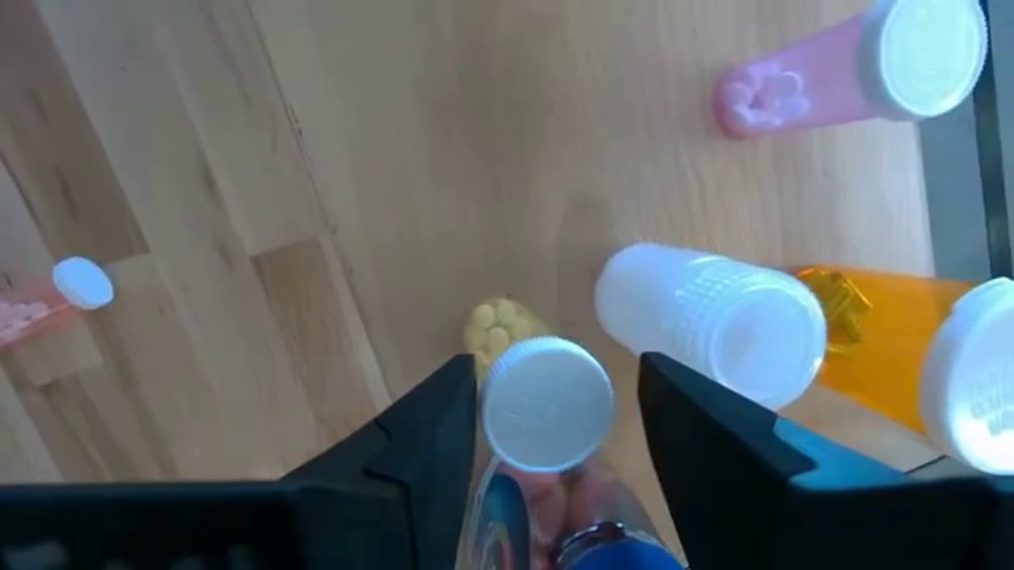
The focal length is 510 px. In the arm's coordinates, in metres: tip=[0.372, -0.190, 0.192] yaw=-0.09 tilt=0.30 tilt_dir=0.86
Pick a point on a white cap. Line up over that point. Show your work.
White cap: pixel (547, 390)
Spot straight below the gripper: (566, 372)
Offset right in the picture ≈ -0.007 m
Offset up in the picture ≈ 0.001 m
Picture right, in the arm's axes = (cos(yaw), sin(yaw)) = (cos(-0.09), sin(-0.09)) = (0.996, -0.090)
Picture up, in the arm's axes = (-sin(yaw), cos(yaw)) = (0.090, 0.996)
Move = offset right * picture right + offset up * picture up = -0.007 * (0.996, -0.090) + 0.001 * (0.090, 0.996) = (-0.007, 0.002) m
Target = tip + move = (0.372, -0.190) + (-0.007, 0.002) = (0.365, -0.188) m
Distance to move = sqrt((-0.007)^2 + 0.002^2) = 0.007 m
Already lined up (within 0.02 m)? 0.007 < 0.02, so yes
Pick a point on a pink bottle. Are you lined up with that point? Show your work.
Pink bottle: pixel (43, 306)
Spot straight below the gripper: (566, 372)
Offset right in the picture ≈ -0.224 m
Offset up in the picture ≈ -0.011 m, ignoring height (the point only appears above the landing spot because of the viewpoint)
Picture right, in the arm's axes = (cos(yaw), sin(yaw)) = (cos(-0.09), sin(-0.09)) = (0.996, -0.090)
Picture up, in the arm's axes = (-sin(yaw), cos(yaw)) = (0.090, 0.996)
Move = offset right * picture right + offset up * picture up = -0.224 * (0.996, -0.090) + (-0.011) * (0.090, 0.996) = (-0.224, 0.009) m
Target = tip + move = (0.372, -0.190) + (-0.224, 0.009) = (0.148, -0.181) m
Distance to move = sqrt((-0.224)^2 + 0.009^2) = 0.224 m
Lined up (within 0.02 m)? 0.224 >= 0.02, so no
